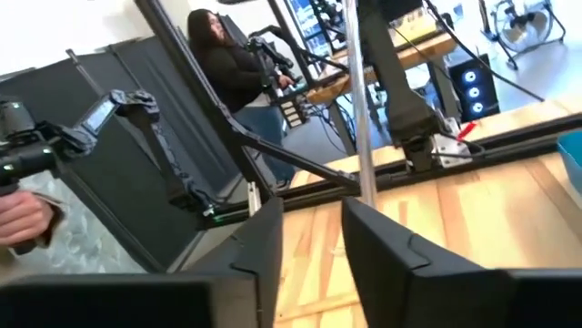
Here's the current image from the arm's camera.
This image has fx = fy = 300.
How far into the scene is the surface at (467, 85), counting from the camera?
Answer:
~200.6 cm
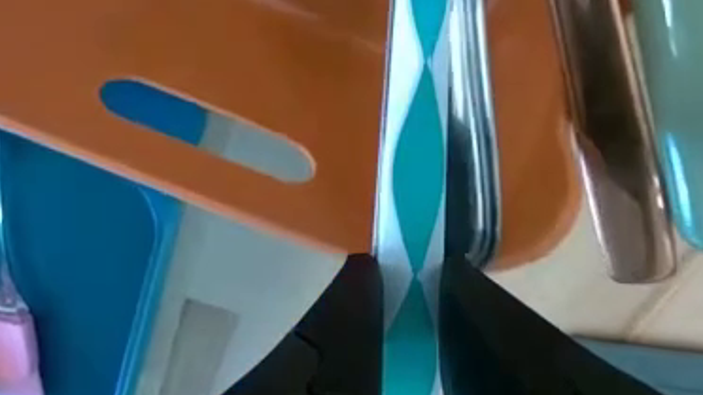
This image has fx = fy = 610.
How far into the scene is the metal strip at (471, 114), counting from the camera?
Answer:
~10.2 cm
